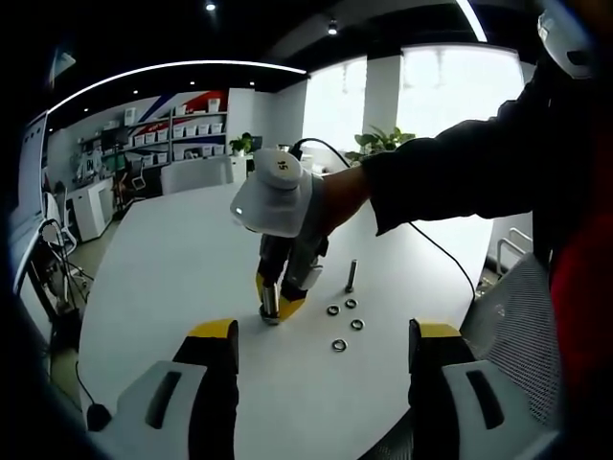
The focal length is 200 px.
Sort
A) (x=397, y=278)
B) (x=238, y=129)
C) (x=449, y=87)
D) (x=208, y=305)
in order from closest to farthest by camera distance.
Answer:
(x=208, y=305), (x=397, y=278), (x=449, y=87), (x=238, y=129)

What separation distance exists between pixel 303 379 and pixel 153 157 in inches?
215.22

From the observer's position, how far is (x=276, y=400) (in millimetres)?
158

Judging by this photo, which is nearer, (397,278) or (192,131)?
(397,278)

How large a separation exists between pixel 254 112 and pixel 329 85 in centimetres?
247.8

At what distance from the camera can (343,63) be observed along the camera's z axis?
9.426 ft

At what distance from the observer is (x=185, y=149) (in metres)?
3.88

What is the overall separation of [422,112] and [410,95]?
0.34 m

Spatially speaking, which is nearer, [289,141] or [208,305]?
[208,305]

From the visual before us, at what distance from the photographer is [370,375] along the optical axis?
194mm

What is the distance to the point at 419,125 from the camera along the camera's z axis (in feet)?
7.42

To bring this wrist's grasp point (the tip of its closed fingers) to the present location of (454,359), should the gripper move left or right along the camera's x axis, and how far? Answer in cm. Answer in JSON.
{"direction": "right", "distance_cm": 5.4}

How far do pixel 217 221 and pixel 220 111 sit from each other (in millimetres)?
5332

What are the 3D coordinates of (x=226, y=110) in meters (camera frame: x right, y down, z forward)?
(-2.488, -3.275, 4.216)

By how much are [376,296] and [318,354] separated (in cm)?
15.3

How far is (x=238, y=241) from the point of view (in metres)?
0.46

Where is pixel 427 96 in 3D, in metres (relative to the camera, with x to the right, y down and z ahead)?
(1.468, -1.890, 2.009)

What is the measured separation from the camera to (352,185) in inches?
8.26

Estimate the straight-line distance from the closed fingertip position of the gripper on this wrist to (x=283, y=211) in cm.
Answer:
10.0

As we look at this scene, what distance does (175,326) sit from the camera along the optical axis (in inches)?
8.51

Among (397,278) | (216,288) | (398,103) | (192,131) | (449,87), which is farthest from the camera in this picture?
(192,131)

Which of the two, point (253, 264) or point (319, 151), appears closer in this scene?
point (253, 264)

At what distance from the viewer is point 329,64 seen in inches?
122.07

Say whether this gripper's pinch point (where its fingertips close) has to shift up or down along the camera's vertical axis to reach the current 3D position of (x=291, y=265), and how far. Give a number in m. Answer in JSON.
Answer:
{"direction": "up", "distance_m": 0.024}

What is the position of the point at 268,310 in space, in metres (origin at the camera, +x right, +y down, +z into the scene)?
(-0.069, 0.103, 0.252)

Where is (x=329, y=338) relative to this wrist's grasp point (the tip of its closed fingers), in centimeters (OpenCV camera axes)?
(0.8, 8.1, 13.0)

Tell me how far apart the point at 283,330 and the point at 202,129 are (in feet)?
17.96
